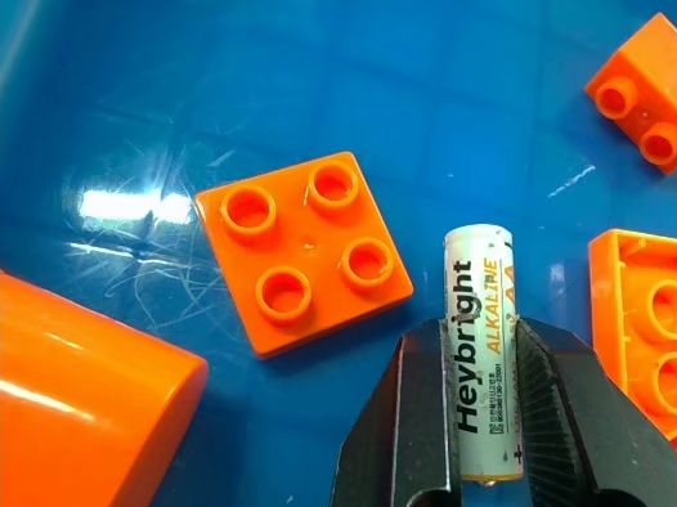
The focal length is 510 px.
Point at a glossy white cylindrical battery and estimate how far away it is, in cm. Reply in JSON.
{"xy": [480, 345], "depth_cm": 9.9}
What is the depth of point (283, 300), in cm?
9.7
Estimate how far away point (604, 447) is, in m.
0.063
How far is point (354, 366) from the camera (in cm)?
10.6
